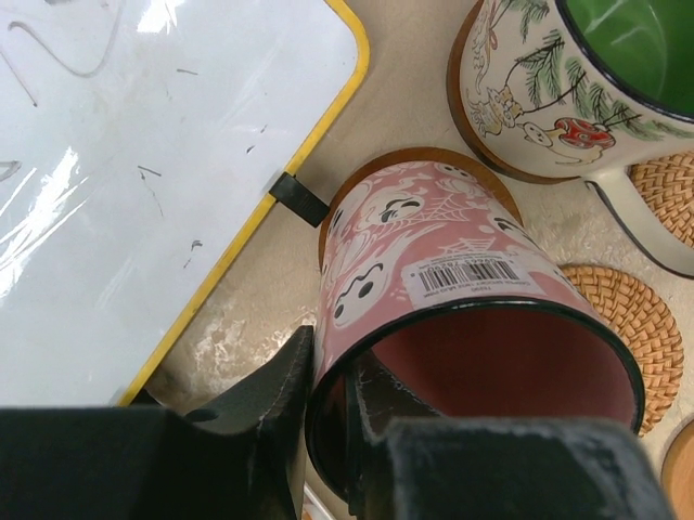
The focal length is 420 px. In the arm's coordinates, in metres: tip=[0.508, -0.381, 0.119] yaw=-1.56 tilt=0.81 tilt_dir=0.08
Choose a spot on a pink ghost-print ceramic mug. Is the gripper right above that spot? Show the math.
Pink ghost-print ceramic mug: at (437, 284)
Going straight down, the gripper lands at: (347, 304)
Gap right in the image ≈ 0.031 m
Gap up in the image ≈ 0.022 m
Image right, in the arm's axes = (cos(yaw), sin(yaw)) = (cos(-1.56), sin(-1.56)) = (0.011, -1.000)
Image up, in the arm's axes = (-sin(yaw), cos(yaw)) = (1.000, 0.011)
Move = gap right × image right + gap up × image up = 0.031 × (0.011, -1.000) + 0.022 × (1.000, 0.011) = (0.022, -0.031) m
New position = tip + move = (0.508, -0.381) + (0.022, -0.031) = (0.530, -0.412) m
Length of the move = √(0.022² + (-0.031)²) = 0.038 m
Lined up (within 0.02 m)? 0.038 ≥ 0.02, so no
